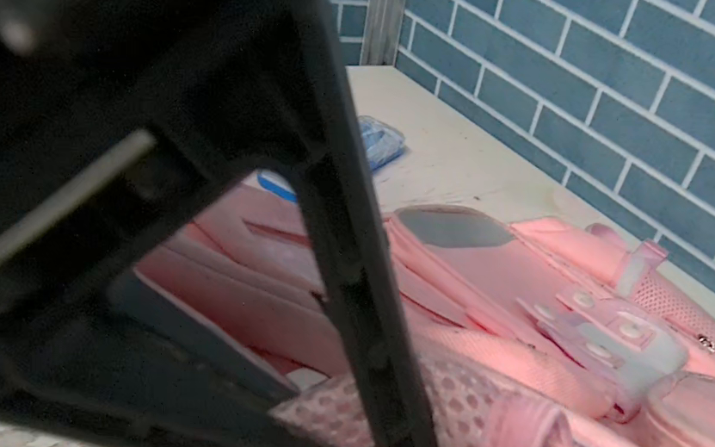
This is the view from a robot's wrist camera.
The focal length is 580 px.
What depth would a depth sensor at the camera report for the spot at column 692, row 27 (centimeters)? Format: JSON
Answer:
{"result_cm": 52.3}
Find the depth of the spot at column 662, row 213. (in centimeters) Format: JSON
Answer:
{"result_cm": 56.2}
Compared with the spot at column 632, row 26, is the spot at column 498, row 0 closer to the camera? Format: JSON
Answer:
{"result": false}
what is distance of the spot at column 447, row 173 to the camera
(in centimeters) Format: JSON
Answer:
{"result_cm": 57.8}
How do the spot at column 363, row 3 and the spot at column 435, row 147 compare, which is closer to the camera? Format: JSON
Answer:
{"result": "spot at column 435, row 147"}
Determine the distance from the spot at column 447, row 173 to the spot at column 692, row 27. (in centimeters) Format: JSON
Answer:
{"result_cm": 25.1}
